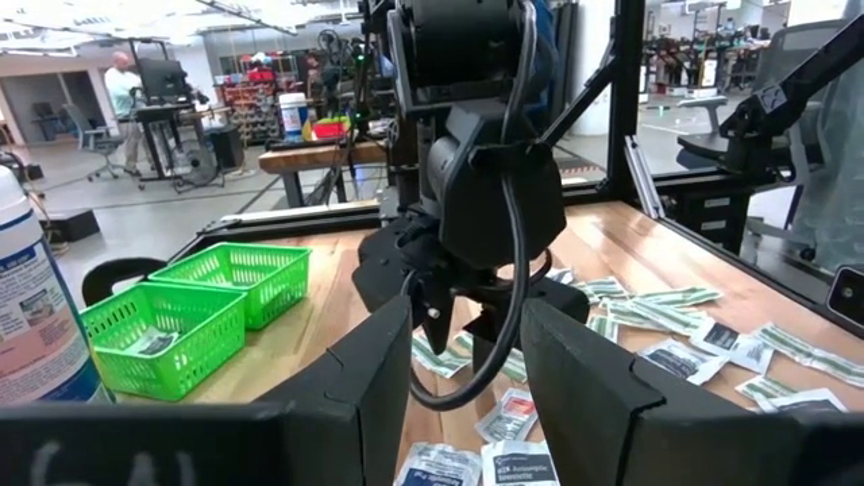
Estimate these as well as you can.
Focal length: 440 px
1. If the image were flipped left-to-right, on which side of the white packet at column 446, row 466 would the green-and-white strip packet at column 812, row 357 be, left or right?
left
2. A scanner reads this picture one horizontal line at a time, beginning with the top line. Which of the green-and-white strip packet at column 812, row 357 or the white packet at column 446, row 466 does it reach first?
the green-and-white strip packet
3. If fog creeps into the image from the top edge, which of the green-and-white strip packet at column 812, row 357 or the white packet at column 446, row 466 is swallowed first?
the green-and-white strip packet
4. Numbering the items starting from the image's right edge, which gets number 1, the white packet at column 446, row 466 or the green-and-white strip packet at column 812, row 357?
the green-and-white strip packet
